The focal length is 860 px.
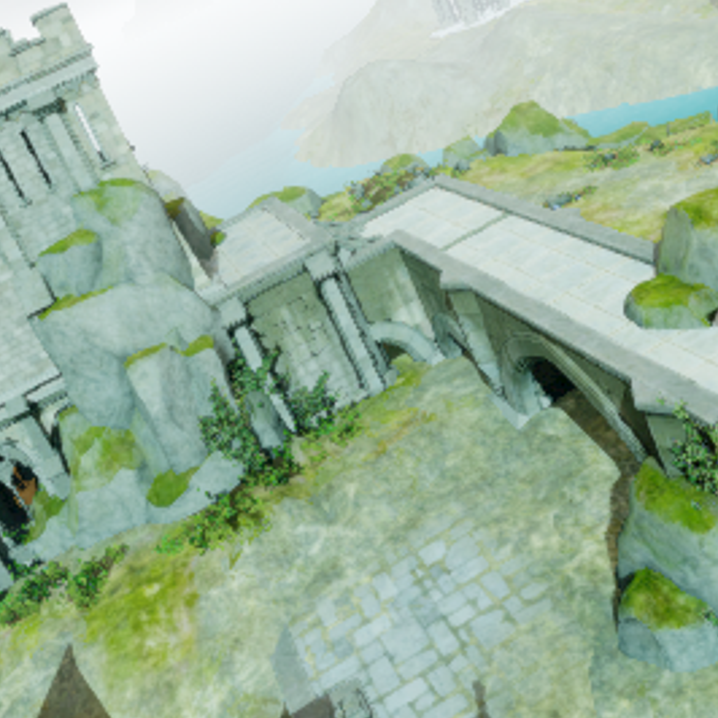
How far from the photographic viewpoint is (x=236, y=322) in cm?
2938

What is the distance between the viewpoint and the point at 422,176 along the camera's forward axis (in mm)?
47726

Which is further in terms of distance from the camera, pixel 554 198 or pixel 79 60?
pixel 554 198

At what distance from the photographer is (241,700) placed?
23.5 metres

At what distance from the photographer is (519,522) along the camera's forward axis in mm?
24771

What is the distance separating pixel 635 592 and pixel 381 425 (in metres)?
12.7

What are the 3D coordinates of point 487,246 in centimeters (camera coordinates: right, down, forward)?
(406, -377, 2815)

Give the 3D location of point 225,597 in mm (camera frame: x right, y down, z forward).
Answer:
(-3860, 6386, 25776)

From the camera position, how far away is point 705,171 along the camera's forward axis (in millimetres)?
37646

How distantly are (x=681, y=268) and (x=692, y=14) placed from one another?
62.8 metres

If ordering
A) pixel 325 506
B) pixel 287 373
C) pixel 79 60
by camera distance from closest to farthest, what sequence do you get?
pixel 79 60
pixel 325 506
pixel 287 373

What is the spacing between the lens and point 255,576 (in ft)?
85.7

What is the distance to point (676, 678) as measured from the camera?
19236 millimetres

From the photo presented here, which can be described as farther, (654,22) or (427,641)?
(654,22)

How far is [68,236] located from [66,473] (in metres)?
8.02

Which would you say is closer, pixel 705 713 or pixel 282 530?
pixel 705 713

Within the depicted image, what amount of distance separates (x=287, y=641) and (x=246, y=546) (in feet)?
11.1

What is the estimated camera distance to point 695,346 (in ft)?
64.7

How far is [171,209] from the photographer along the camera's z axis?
3228cm

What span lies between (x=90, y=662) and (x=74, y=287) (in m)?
10.7

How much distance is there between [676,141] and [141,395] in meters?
28.4

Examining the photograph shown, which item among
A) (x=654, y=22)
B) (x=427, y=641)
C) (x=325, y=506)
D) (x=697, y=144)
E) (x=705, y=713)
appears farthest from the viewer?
(x=654, y=22)

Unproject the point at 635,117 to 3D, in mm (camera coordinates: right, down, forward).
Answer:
(22363, -19946, 69979)
